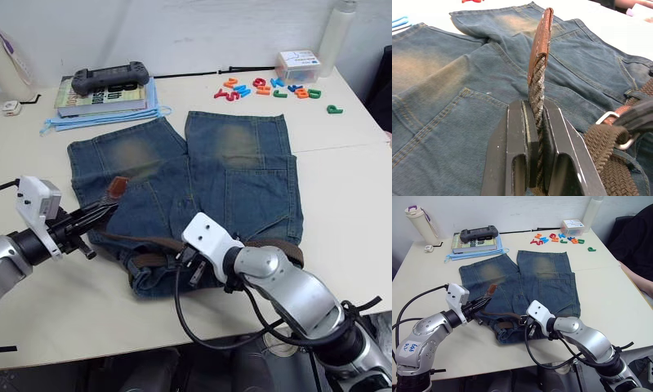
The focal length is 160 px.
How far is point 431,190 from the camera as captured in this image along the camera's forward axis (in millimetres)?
159

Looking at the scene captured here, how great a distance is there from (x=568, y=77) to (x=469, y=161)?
0.21m

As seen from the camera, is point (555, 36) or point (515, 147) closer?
point (515, 147)

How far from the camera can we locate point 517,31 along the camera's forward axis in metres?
0.39

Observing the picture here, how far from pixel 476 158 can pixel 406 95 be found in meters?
0.14

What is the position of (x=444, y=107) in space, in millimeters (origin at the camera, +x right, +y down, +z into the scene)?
(-109, 15, 227)

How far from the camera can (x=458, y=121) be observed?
8.49 inches

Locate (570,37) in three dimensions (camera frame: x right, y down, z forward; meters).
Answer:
(0.123, -0.150, 0.399)

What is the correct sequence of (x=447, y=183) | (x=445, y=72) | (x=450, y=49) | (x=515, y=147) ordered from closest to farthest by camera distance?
(x=515, y=147) → (x=447, y=183) → (x=445, y=72) → (x=450, y=49)

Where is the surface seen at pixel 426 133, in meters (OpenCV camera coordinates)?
(-0.118, 0.045, 0.199)

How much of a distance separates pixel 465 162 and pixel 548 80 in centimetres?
18.1

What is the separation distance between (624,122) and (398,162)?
270 mm

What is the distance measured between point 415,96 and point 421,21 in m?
0.26

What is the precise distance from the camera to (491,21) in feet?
1.35

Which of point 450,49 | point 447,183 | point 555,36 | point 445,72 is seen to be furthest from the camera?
point 555,36

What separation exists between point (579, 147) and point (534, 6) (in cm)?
56.4

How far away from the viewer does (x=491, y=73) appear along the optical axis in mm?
286

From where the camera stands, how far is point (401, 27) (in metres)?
0.35

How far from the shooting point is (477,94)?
250 mm

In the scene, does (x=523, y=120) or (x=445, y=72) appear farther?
(x=445, y=72)

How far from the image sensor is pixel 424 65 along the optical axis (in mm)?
282

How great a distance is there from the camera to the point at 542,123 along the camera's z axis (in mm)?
71

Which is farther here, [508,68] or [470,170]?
[508,68]
